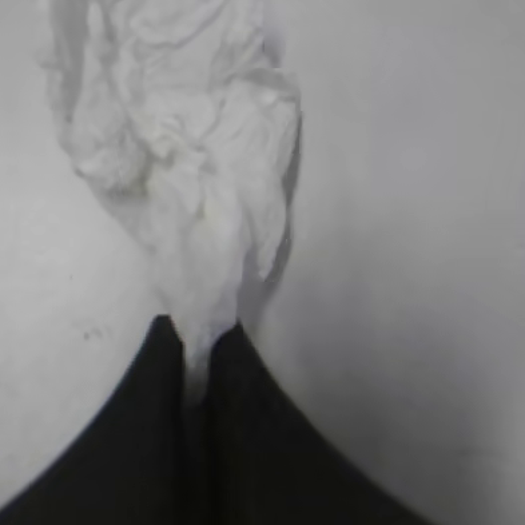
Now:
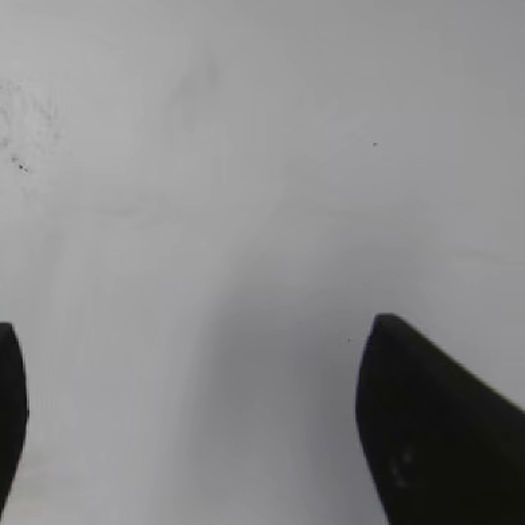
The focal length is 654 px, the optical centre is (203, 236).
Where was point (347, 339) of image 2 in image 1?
out of view
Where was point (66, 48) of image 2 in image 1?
[29, 155]
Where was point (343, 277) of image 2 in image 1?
out of view
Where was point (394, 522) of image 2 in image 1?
on the gripper
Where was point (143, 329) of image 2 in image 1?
out of view
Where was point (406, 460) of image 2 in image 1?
on the gripper
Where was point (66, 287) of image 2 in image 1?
out of view
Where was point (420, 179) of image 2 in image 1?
out of view
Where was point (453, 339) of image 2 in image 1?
out of view
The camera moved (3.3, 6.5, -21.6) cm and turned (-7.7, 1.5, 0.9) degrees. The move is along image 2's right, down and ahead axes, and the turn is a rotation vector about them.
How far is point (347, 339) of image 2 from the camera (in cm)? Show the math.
Match in image 1: out of view, so can't triangulate
Estimated depth ~ 36.7 cm
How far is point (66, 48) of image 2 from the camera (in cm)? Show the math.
Match in image 1: (29, 155)
Lens distortion: small
Corrected for the turn = (29, 155) rotated by (7.7, -1.5, -0.9) degrees = (4, 66)
Parallax in x = 4 - 66 = -62 px
Pixels from centre = 4 - 203 = -199 px
Depth = (focal length * move right - pixels from centre * move ahead) / parallax = (654 * 3.3 - (-199) * (-21.6)) / (-62) = (2158.2 - 4298.4) / (-62) = -2140.2 / (-62) = 34.5 cm
